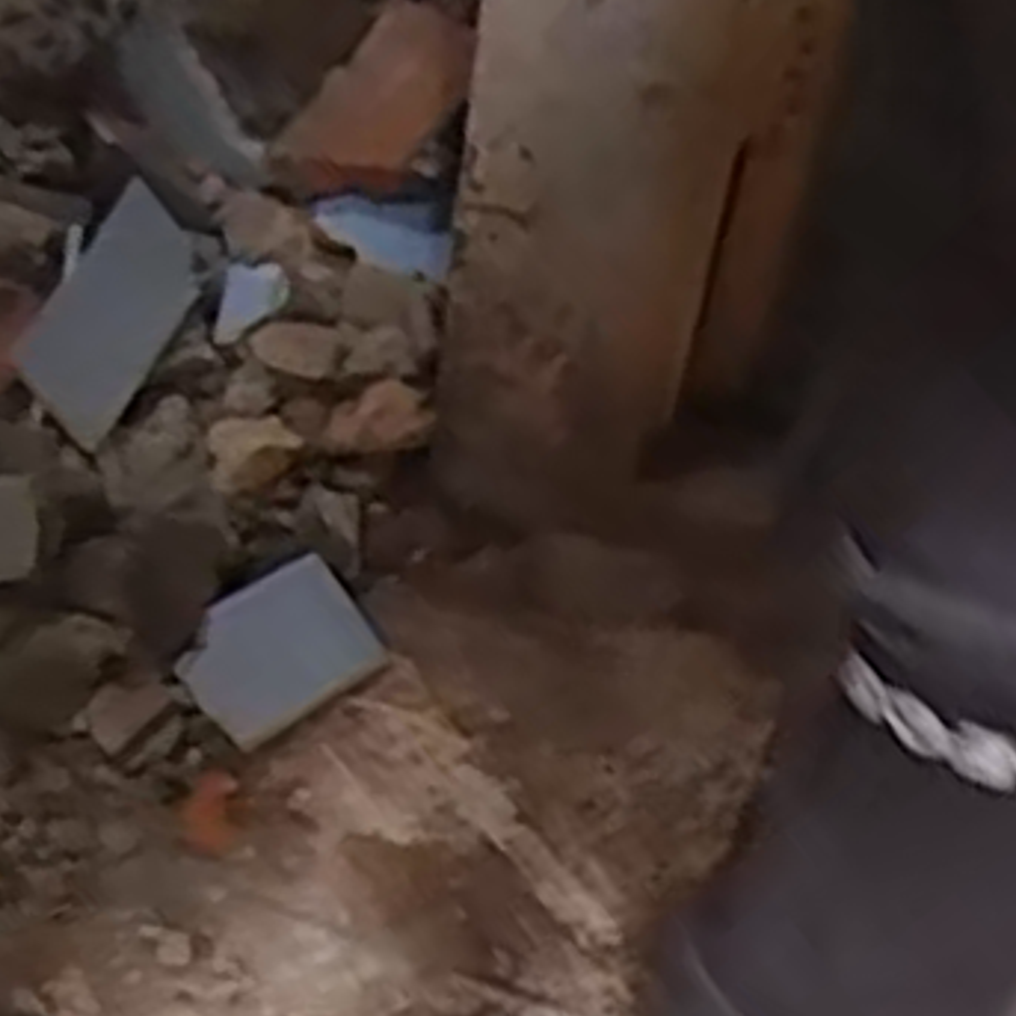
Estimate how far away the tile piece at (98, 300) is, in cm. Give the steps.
Opposite edges: (179, 222), (45, 414)
True size ≈ 16.7 cm
Size in the image = sqrt((179 - 45)^2 + (414 - 222)^2) = 234 px
Focal length ≈ 1810 px
Distance from the camera = focal length * true size / size in the image = 1810 * 16.7 / 234 = 129.2 cm
